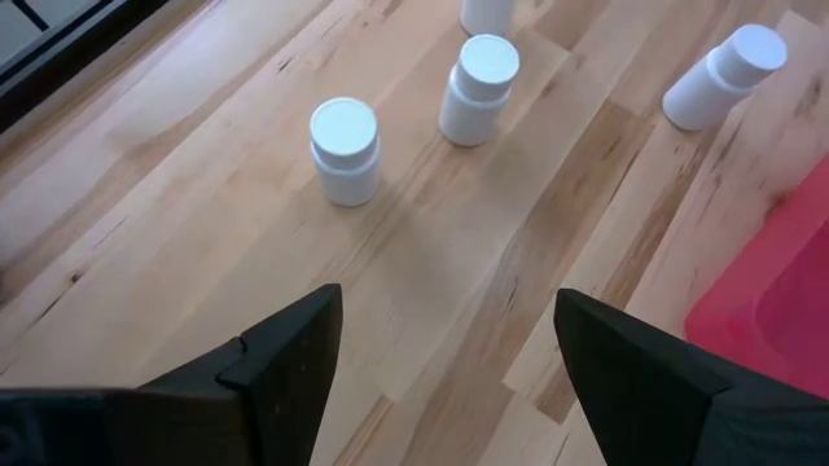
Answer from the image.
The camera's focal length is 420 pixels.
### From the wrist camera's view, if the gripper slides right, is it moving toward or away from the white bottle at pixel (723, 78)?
toward

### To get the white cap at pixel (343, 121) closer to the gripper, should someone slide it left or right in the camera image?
right

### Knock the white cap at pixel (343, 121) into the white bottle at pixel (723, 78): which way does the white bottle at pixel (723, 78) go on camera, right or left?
right

